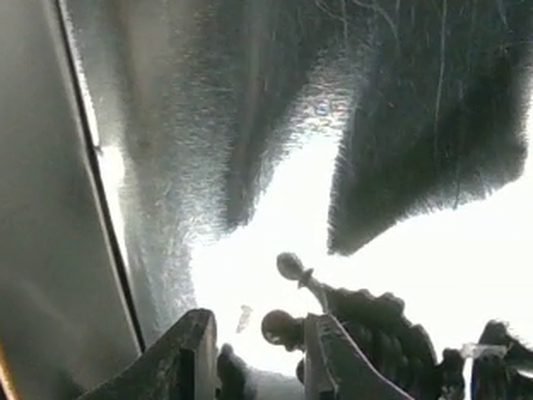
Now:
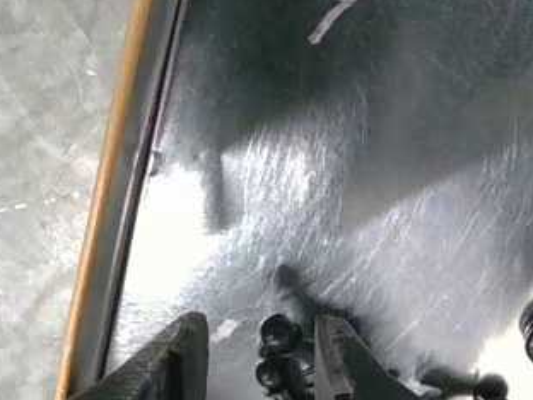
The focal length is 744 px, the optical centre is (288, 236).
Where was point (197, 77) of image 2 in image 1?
[101, 61]
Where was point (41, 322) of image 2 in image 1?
hidden
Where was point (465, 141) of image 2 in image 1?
[388, 40]
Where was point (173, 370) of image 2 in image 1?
on the gripper
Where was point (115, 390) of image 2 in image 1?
on the gripper
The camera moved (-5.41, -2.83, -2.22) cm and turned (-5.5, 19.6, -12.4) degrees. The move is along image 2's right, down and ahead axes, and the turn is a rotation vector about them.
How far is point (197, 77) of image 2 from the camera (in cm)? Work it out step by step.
Same point in image 1: (101, 61)
Lens distortion: small
Corrected for the turn = (101, 61) rotated by (5.5, -19.6, 12.4) degrees = (-156, -125)
Disparity in x = -156 - 197 = -353 px
Pixels from centre = -156 - 288 = -444 px
Depth = (focal length · move right - pixels from centre · move ahead) / disparity = (744 · (-5.41) - (-444) · (-2.22)) / (-353) = (-4025.04 - 985.68) / (-353) = -5010.72 / (-353) = 14.2 cm
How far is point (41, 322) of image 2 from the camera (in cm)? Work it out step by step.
Same point in image 1: hidden, so can't triangulate
Depth by eye ≈ 19.0 cm
